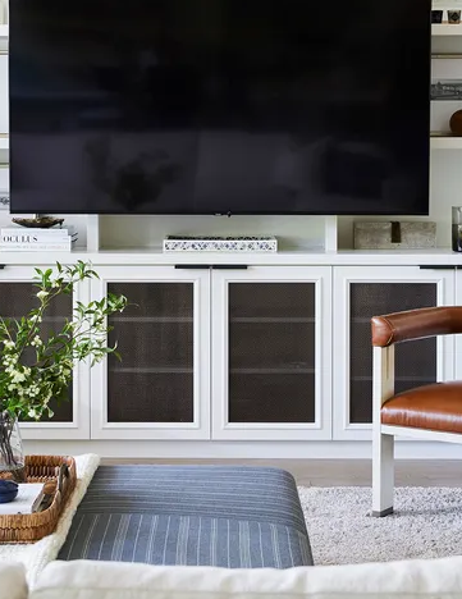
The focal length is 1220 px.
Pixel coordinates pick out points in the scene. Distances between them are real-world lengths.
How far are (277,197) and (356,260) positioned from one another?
0.41 metres

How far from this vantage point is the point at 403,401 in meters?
3.98

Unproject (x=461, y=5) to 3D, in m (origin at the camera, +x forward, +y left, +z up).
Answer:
(5.15, -0.98, 1.25)

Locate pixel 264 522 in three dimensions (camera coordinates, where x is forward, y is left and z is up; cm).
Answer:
(271, -7, -48)

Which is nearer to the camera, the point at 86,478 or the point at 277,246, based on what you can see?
the point at 86,478

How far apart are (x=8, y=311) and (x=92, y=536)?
8.07 feet

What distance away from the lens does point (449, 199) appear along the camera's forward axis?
532cm

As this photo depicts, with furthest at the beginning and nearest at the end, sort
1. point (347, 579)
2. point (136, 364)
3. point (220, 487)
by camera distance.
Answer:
point (136, 364) > point (220, 487) > point (347, 579)

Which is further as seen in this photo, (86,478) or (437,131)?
(437,131)

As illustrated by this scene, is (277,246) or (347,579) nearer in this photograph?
(347,579)

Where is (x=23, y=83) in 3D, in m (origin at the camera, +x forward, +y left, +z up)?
(4.89, 0.84, 0.87)

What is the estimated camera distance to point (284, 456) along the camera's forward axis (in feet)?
16.5

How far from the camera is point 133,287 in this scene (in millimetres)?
4923

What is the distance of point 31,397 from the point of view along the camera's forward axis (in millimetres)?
2858

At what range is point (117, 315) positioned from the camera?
494 cm

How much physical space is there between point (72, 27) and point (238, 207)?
999mm

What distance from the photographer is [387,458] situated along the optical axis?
413cm

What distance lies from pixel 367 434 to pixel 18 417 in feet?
7.61

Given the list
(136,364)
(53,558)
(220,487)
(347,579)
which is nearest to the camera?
(347,579)

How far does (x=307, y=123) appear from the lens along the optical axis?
194 inches

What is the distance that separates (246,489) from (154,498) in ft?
0.77

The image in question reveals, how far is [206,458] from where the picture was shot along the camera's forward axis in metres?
5.02

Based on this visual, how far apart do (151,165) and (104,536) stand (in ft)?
8.40
